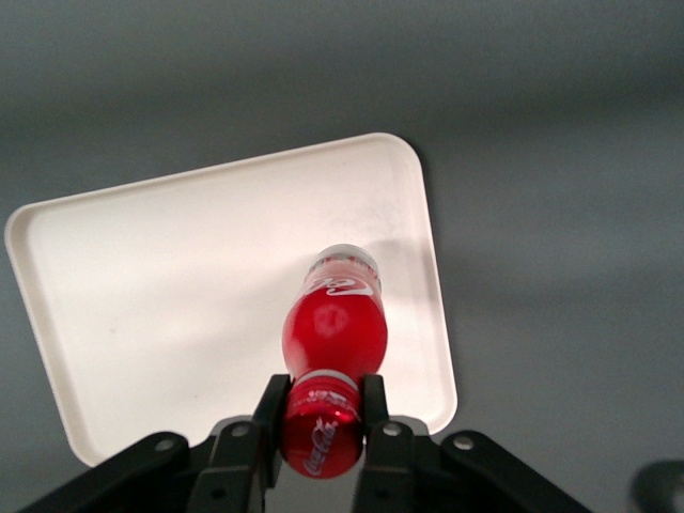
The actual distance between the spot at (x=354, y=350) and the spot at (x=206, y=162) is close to 24.9 cm.
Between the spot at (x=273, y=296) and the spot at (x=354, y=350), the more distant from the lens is the spot at (x=273, y=296).
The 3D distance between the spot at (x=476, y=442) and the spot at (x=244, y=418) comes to 6.4 cm.
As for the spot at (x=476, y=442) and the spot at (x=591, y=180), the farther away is the spot at (x=591, y=180).
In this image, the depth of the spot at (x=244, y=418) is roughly 11.8 cm.
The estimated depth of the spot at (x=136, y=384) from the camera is 39.4 cm.
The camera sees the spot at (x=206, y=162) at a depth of 35.0 cm.
